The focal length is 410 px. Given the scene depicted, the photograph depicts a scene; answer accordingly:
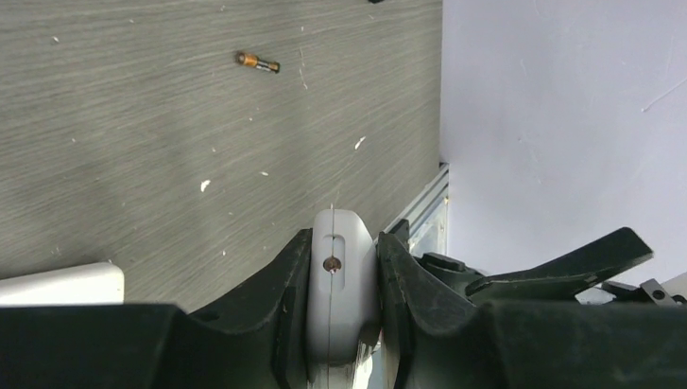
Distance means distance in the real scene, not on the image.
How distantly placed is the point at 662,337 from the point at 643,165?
747mm

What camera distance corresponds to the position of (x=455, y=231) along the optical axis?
0.85 metres

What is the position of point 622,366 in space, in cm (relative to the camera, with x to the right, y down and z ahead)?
(2.2, 1.3, 3.1)

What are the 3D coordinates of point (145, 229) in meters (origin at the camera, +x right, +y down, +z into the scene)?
(-0.133, 0.023, 0.277)

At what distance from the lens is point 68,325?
0.03 metres

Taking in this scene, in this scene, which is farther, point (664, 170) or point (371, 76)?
point (664, 170)

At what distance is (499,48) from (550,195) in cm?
27.4

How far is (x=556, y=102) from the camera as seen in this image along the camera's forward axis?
0.65m

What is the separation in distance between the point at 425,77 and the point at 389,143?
0.15m

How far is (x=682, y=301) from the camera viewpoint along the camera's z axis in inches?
9.34

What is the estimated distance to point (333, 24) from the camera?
413 millimetres

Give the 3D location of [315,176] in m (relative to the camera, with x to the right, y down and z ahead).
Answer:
(-0.030, -0.019, 0.433)

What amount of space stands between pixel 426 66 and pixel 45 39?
1.751 feet

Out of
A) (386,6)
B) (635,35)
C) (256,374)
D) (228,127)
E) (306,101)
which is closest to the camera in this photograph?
(256,374)

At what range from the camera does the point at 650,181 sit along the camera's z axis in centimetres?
63.2

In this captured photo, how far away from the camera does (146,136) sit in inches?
10.44

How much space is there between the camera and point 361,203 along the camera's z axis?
0.53 meters

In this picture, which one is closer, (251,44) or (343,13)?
(251,44)

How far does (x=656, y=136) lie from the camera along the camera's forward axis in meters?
0.60

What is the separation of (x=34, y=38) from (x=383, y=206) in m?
0.45

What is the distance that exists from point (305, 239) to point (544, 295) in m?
0.17

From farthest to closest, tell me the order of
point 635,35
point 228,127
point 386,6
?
point 635,35 → point 386,6 → point 228,127

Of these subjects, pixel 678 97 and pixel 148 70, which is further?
pixel 678 97
